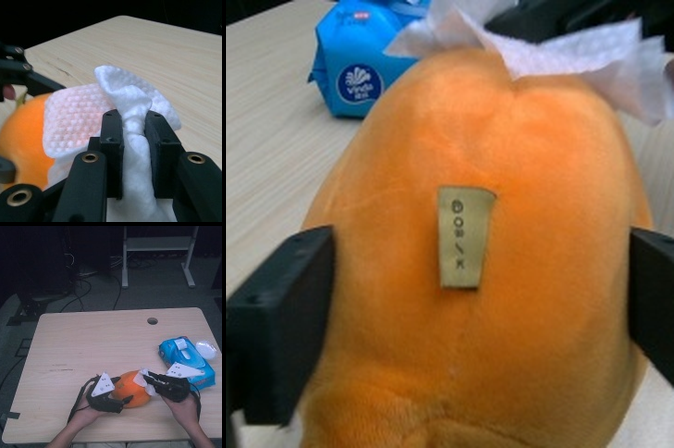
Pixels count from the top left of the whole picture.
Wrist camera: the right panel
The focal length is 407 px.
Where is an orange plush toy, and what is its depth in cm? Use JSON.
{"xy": [475, 234], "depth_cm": 7.8}
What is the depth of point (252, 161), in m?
0.28
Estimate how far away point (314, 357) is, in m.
0.08
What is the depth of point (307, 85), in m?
0.37
